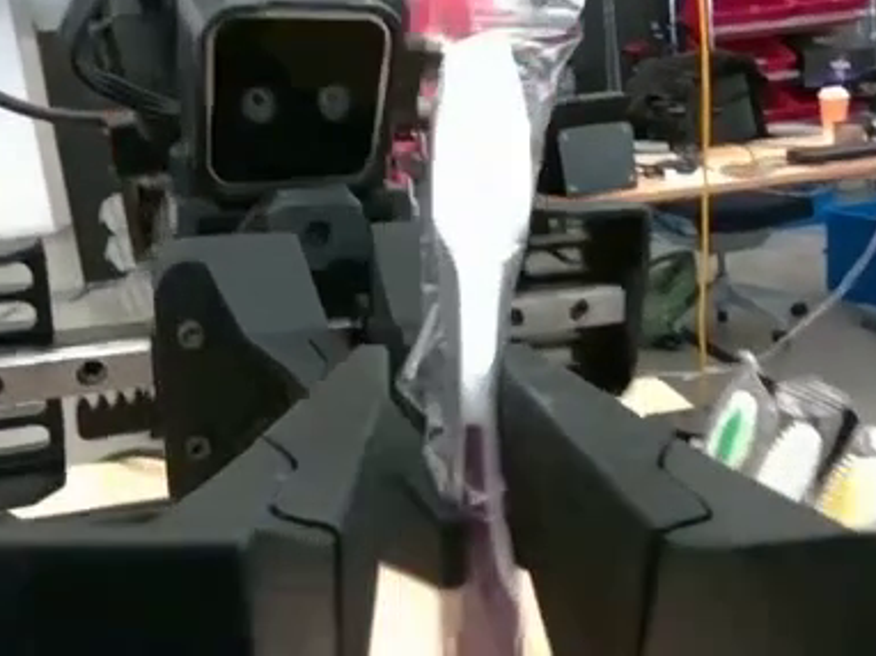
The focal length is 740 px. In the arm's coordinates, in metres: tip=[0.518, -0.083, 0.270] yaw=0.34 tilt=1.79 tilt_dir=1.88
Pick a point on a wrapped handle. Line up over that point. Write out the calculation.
Wrapped handle: at (462, 347)
Where the gripper would land: (439, 371)
Error right in the picture ≈ 0.003 m
Error up in the picture ≈ -0.006 m (measured parallel to the ground, though from here the point appears above the landing spot)
Picture right, in the arm's axes = (cos(yaw), sin(yaw)) = (cos(0.34), sin(0.34)) = (0.943, 0.333)
Picture up, in the arm's axes = (-sin(yaw), cos(yaw)) = (-0.333, 0.943)
Move = error right × picture right + error up × picture up = 0.003 × (0.943, 0.333) + (-0.006) × (-0.333, 0.943) = (0.005, -0.005) m
New position = tip + move = (0.518, -0.083) + (0.005, -0.005) = (0.523, -0.088) m
Distance to move = √(0.005² + (-0.005)²) = 0.007 m
Lined up to begin with (within 0.02 m)? 0.007 < 0.02, so yes
